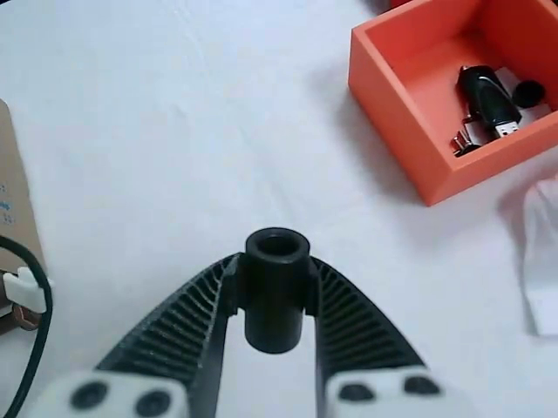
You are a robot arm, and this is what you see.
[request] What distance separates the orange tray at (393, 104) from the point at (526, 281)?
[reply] 12.0 cm
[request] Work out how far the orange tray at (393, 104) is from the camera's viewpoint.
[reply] 21.8 cm
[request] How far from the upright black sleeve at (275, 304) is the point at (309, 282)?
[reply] 1.3 cm
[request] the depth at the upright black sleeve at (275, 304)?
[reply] 12.4 cm
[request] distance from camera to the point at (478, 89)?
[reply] 24.3 cm
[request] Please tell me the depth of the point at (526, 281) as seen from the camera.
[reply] 21.3 cm
